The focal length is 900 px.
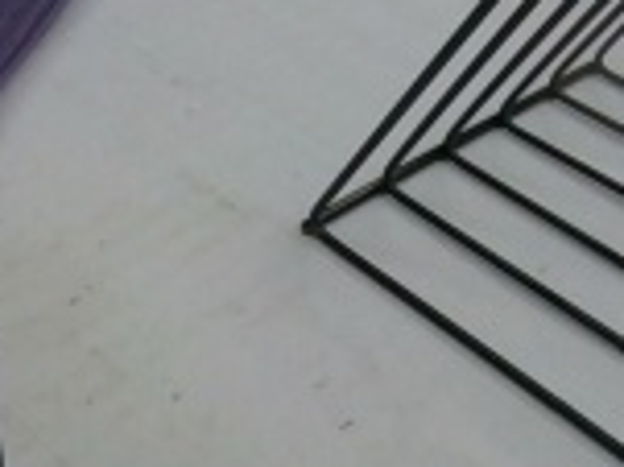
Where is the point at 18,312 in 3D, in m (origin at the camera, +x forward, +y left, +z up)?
(0.249, 0.082, -0.022)

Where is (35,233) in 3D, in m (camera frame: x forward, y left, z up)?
(0.275, 0.084, 0.000)

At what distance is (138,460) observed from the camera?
0.213 meters

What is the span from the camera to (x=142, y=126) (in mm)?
322

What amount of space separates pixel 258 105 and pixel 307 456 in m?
0.157

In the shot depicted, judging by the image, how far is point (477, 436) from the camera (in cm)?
22.4

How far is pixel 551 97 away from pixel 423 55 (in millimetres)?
54

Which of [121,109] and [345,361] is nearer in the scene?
[345,361]

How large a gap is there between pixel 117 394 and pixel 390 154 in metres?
0.137

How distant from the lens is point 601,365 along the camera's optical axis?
9.66 inches

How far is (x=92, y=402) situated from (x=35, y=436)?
0.65 inches

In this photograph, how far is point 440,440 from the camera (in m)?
0.223

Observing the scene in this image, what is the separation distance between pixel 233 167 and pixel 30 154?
6.8 centimetres

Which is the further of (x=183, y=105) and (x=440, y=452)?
(x=183, y=105)

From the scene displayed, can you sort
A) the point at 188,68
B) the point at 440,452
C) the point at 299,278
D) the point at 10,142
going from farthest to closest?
1. the point at 188,68
2. the point at 10,142
3. the point at 299,278
4. the point at 440,452

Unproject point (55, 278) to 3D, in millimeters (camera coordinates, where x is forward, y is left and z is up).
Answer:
(260, 74, -13)

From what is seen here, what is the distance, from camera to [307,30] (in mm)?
381

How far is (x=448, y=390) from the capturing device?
236 millimetres

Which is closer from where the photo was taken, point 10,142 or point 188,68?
point 10,142

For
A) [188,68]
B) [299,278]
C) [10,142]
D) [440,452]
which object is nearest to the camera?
[440,452]

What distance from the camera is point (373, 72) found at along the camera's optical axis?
1.179 feet

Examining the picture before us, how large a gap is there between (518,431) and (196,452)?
0.082 meters

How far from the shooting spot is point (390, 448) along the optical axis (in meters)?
0.220
